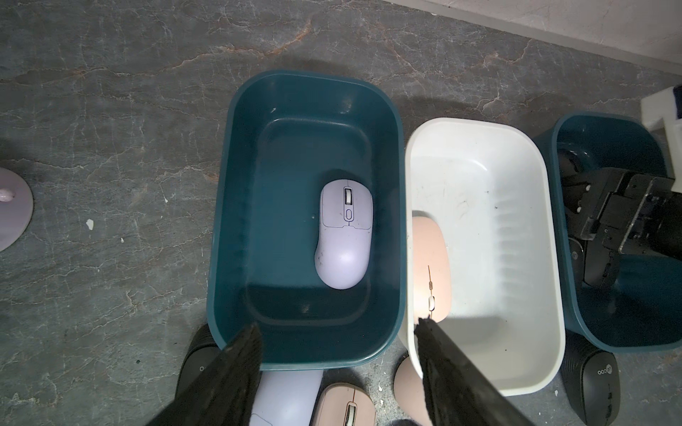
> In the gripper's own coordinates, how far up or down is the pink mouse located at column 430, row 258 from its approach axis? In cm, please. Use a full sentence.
For the arm to point straight at the pink mouse located at column 430, row 258, its up/down shift in the gripper's frame is 8.0 cm down.
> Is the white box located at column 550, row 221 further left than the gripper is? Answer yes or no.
No.
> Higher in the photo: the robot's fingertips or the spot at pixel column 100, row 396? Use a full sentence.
The robot's fingertips are higher in the photo.
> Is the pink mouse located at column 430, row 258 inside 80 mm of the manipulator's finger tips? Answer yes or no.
No.
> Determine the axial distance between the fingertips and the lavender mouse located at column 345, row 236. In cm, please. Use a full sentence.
Projected onto the approach axis, the distance from the fingertips to the lavender mouse located at column 345, row 236 comes to 13.6 cm.
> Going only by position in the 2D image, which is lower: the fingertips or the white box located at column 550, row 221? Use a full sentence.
The fingertips are lower in the 2D image.
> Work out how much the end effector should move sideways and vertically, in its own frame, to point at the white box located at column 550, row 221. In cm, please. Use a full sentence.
The alignment correction needed for the white box located at column 550, row 221 in the tool frame is 21.5 cm right and 3.8 cm down.
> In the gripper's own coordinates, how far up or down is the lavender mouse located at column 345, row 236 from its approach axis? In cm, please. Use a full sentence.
In the end effector's frame, the vertical correction needed to align with the lavender mouse located at column 345, row 236 is 4.7 cm down.
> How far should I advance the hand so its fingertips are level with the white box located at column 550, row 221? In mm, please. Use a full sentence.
The approach depth from the fingertips to the white box located at column 550, row 221 is about 148 mm.
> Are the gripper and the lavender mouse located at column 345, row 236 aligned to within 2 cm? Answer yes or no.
No.
